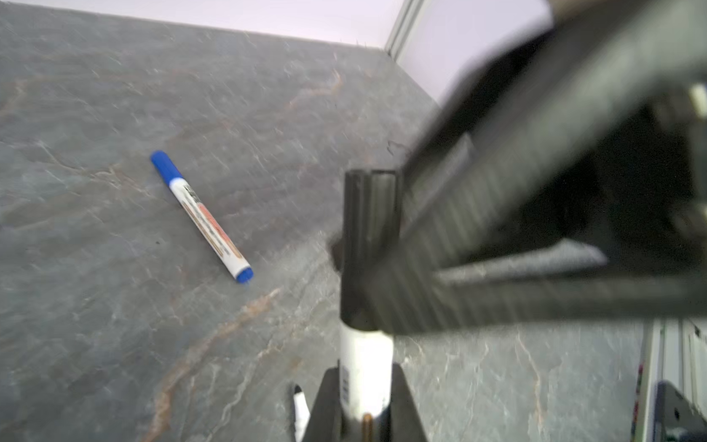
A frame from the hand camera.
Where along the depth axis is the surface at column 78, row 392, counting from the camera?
Approx. 15.7cm

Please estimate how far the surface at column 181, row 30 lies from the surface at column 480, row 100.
Approx. 47.4cm

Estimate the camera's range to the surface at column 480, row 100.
Approx. 8.7cm

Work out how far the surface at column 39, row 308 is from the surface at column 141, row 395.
Approx. 7.9cm

